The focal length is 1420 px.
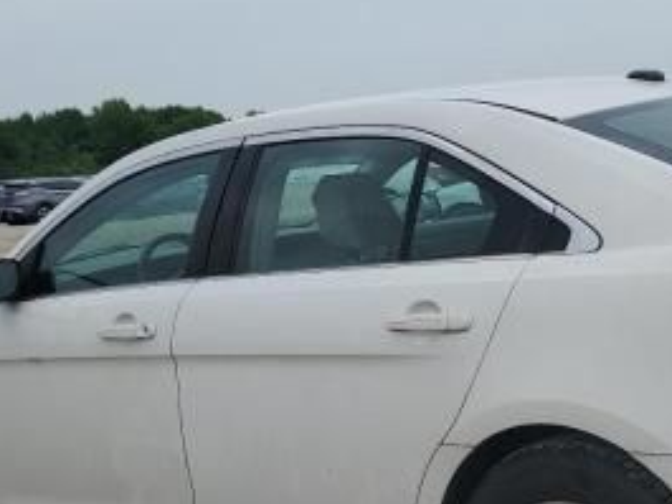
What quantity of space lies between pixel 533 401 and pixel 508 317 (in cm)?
21

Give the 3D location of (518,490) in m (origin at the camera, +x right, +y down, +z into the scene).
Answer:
(0.41, 0.54, 3.14)

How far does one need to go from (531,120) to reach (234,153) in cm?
103

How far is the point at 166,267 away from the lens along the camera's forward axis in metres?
4.22

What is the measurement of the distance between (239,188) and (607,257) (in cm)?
133

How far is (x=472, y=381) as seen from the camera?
322cm

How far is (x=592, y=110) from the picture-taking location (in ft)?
11.6

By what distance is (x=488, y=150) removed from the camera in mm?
3428

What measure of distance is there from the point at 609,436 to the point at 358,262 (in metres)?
0.94

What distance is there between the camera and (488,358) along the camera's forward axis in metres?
3.19

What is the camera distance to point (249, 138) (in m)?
4.11

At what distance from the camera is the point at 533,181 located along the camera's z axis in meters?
3.30

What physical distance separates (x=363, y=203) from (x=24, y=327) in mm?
1373

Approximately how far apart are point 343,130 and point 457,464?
3.38 feet

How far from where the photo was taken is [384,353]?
3.42m

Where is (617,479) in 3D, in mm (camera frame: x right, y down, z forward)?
(598, 484, 2949)

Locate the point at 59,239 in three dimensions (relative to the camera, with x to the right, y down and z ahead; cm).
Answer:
(-87, -3, 464)

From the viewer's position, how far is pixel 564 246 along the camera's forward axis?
3.17 m
